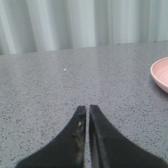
am i right that the spot at 146,63 is further from camera than the spot at 127,145
yes
How much greater is the camera distance to the spot at 76,5 than to the spot at 108,58 (centimetres)?
Roughly 8.4 cm.
Depth order question: does the spot at 49,76 come after the spot at 167,126 going away from the camera?
yes
In this picture, how far from the camera is the spot at 62,97 (centimetres)?
Roughly 32.5 cm from the viewpoint.
What's the as-the-crow-flies distance from the spot at 108,58 to the spot at 146,63 (centimetres)?
approx 11.0 cm
